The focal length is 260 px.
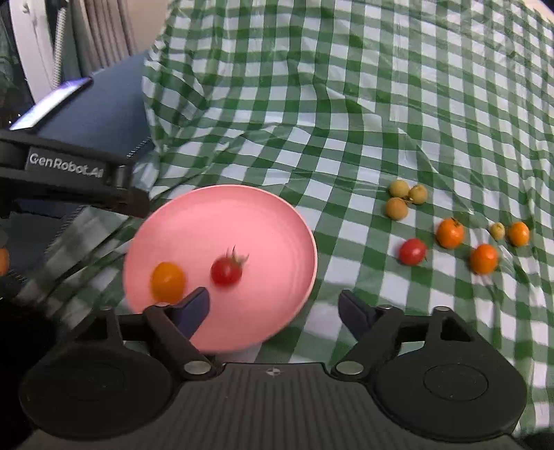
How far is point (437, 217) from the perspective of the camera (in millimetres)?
303

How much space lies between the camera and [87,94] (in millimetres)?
266

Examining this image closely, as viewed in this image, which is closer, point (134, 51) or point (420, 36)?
point (420, 36)

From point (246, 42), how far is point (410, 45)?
33.5cm

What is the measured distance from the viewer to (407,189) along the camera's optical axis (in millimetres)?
320

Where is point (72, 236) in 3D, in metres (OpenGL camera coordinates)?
(-0.250, -0.007, -0.246)

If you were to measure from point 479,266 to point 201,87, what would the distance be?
21.64 inches

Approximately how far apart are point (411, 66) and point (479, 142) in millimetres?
192

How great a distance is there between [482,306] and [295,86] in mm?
468

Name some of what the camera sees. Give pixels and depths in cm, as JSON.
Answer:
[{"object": "orange fruit", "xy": [167, 281], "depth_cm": 21.8}, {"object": "red tomato", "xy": [412, 252], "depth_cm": 25.2}, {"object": "pink plate", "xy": [222, 215], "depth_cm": 29.9}, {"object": "green stem", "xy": [239, 260], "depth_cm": 26.4}]

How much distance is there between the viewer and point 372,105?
0.396 m

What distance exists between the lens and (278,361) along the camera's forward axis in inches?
8.01

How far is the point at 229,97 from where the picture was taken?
46.3 centimetres

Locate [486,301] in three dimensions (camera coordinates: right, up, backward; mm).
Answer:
(241, -81, -213)

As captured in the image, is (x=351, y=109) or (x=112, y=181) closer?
(x=112, y=181)

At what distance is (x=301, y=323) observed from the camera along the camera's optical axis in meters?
0.225

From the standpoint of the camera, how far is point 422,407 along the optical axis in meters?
0.037

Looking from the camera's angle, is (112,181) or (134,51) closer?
(112,181)
